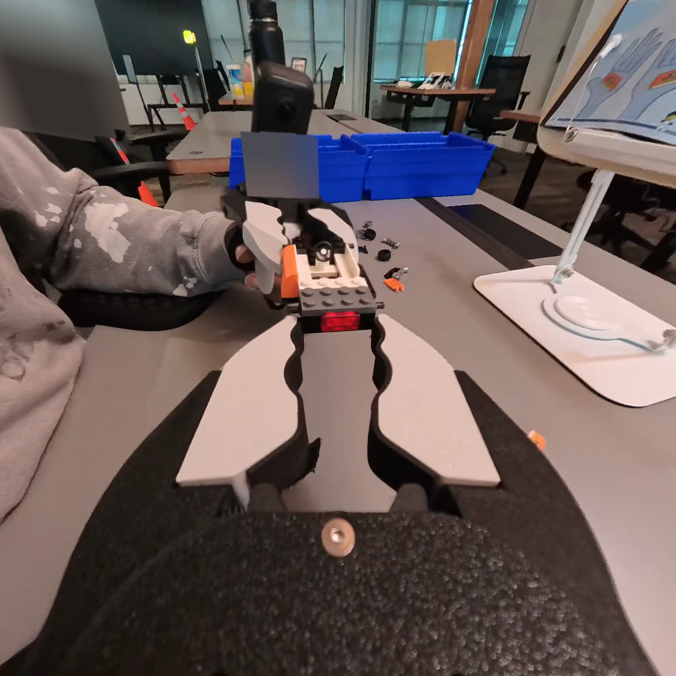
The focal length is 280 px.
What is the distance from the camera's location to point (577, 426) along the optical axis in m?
0.24

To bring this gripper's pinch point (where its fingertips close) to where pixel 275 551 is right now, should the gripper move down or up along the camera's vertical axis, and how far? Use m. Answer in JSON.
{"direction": "down", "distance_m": 0.044}

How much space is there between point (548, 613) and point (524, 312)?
1.217 feet

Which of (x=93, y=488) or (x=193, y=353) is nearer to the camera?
(x=93, y=488)

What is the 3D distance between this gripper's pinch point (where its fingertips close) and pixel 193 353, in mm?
219

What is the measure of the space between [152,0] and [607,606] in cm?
680.6

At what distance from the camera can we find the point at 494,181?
340.5 centimetres

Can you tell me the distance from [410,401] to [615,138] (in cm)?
34.3

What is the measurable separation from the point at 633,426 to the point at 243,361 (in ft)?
1.05

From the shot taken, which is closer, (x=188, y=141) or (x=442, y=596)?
(x=442, y=596)

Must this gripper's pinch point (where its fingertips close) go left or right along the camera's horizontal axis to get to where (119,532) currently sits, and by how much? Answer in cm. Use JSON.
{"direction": "left", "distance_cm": 4.1}

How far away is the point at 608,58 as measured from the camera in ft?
0.92

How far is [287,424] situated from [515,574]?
0.05 m

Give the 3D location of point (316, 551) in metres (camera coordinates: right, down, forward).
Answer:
(-0.004, 0.036, 0.048)

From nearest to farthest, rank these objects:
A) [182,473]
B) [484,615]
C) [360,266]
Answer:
[484,615], [182,473], [360,266]

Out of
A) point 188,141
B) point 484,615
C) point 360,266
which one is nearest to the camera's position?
point 484,615

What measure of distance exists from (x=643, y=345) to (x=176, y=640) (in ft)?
1.43

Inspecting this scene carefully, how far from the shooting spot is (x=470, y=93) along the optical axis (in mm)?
2689

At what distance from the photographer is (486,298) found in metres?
0.37

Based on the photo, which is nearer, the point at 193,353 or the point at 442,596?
the point at 442,596

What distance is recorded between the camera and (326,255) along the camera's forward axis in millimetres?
156

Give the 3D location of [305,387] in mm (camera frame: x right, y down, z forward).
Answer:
(-31, 46, 267)

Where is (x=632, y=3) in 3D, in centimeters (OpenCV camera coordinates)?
(27.7, -31.6, 26.8)

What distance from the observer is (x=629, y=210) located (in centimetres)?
166.6

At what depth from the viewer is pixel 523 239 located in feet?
1.67

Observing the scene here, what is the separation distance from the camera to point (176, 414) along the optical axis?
7.8 cm

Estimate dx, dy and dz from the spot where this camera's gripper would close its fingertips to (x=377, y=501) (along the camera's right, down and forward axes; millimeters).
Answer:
(27, 121, 51)
